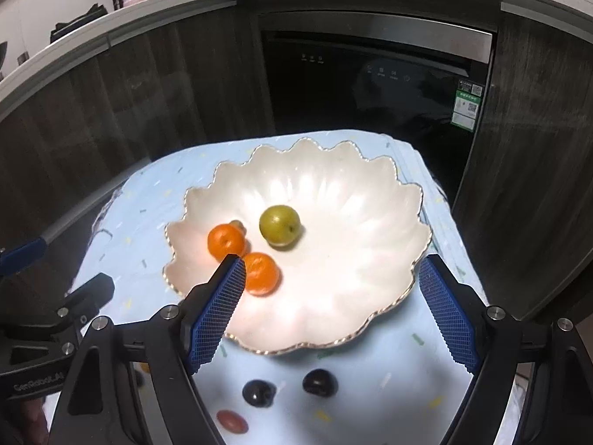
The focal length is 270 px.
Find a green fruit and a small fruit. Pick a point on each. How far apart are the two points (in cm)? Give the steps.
Green fruit: pixel (280, 227), depth ≈ 28.8 cm
Small fruit: pixel (224, 239), depth ≈ 27.7 cm
Gap across the image ≈ 6.5 cm
Depth gap = 28.8 − 27.7 = 1.1 cm
Total distance = √(gap across the image² + depth gap²) = √(6.5² + 1.1²) = 6.6 cm
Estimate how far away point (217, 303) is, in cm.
8.1
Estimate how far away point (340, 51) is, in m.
0.51
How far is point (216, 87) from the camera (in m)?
0.67
